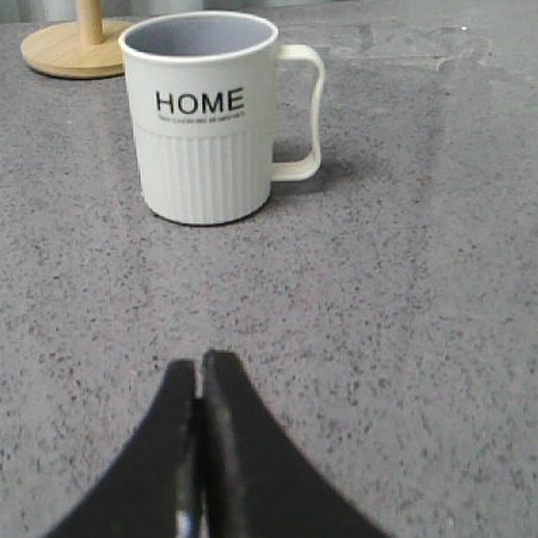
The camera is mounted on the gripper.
Let me know the depth of the cup @ (200, 69).
A) 0.18 meters
B) 0.11 meters
C) 0.31 meters
C) 0.31 meters
